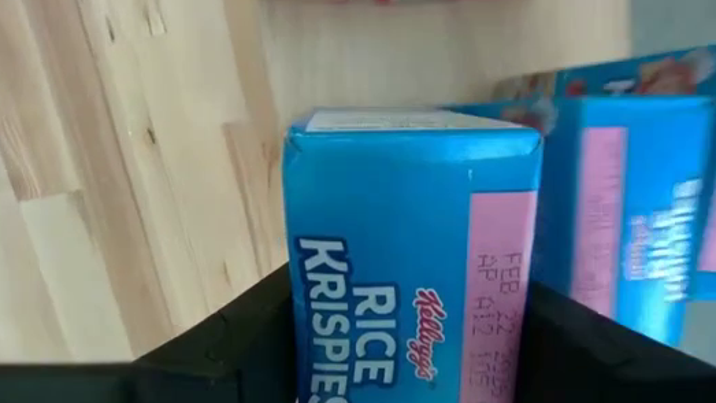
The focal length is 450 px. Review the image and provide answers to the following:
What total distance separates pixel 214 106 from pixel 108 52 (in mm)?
81

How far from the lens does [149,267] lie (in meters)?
0.35

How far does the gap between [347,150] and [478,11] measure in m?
0.19

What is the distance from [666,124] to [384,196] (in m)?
0.08

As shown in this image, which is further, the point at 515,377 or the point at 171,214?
the point at 171,214

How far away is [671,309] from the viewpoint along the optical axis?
0.377ft

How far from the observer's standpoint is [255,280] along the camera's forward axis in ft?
1.22

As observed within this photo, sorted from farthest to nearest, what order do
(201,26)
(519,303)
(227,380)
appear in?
(201,26) → (519,303) → (227,380)

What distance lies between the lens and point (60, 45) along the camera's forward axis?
0.31m

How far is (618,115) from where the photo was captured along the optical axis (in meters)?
0.10

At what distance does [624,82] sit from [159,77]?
0.30 metres

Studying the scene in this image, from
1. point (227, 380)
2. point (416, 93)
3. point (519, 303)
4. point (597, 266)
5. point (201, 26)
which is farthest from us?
point (201, 26)

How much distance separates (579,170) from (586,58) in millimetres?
172

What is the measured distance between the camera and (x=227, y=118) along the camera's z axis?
0.34 metres

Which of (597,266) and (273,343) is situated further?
(597,266)

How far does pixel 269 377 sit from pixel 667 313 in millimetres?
105

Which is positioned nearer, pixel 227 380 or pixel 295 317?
pixel 227 380

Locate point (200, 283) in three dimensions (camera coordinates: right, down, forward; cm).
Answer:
(-12.9, 6.7, 35.9)

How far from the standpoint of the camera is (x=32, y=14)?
0.30 metres

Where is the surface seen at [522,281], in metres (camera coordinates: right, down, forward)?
(0.027, 0.013, 0.073)

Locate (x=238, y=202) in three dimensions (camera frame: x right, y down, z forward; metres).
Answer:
(-0.097, 0.001, 0.356)

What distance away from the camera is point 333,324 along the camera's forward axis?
75mm

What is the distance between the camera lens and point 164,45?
0.32 metres
